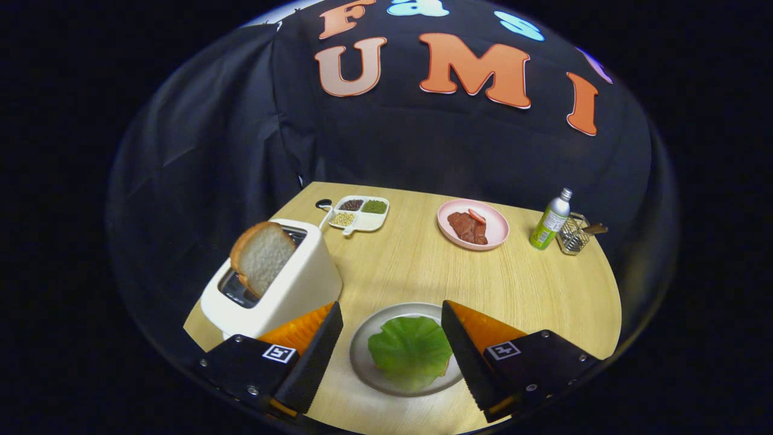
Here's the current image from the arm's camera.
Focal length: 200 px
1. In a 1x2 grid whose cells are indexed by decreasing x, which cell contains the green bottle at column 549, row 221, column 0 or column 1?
Column 0
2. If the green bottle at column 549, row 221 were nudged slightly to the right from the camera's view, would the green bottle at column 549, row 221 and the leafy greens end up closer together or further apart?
Further apart
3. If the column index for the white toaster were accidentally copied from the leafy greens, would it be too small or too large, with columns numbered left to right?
Too large
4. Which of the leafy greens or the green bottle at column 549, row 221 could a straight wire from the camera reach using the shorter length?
The leafy greens
